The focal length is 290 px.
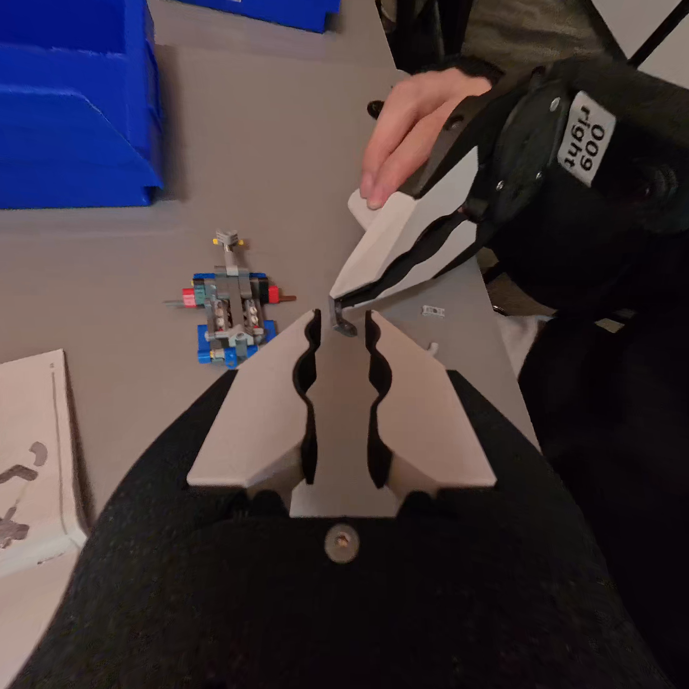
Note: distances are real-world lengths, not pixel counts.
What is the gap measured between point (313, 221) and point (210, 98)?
0.180 metres

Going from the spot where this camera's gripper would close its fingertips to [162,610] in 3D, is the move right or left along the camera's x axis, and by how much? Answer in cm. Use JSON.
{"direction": "left", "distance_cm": 2.7}

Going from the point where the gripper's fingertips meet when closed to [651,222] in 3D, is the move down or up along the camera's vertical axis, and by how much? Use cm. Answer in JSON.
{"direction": "up", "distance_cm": 4.5}

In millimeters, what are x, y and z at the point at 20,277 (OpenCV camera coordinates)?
(-250, -52, 223)

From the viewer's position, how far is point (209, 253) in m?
0.259

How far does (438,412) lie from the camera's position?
81mm

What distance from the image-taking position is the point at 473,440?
0.073m

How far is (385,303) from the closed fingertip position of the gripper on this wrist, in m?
0.135

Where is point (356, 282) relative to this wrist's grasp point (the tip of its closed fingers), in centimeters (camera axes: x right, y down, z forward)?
(0.7, -2.0, 0.7)

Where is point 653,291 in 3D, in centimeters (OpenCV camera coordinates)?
(30.9, -5.3, 28.9)

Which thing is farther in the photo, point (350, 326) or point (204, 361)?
point (204, 361)

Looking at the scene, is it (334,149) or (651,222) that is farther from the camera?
(334,149)

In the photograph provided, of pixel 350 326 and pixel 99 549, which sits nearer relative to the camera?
pixel 99 549

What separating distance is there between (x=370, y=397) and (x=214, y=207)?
228 mm

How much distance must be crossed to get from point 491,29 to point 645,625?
2.861 m

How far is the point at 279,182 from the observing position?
0.969 feet

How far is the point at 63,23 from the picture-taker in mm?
270

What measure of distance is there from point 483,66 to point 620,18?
3297 mm

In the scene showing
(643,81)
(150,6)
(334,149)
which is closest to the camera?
(643,81)

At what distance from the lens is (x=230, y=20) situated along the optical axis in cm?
39.0

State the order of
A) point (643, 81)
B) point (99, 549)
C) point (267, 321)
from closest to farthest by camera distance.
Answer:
1. point (99, 549)
2. point (643, 81)
3. point (267, 321)

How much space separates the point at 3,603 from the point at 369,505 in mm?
225

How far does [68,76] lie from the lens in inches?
11.04

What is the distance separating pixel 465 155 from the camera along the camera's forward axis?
0.467 feet

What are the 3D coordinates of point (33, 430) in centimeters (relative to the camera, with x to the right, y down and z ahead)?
(-20.8, 5.7, 19.3)

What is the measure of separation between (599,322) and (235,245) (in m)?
0.435

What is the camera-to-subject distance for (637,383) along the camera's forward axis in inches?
9.97
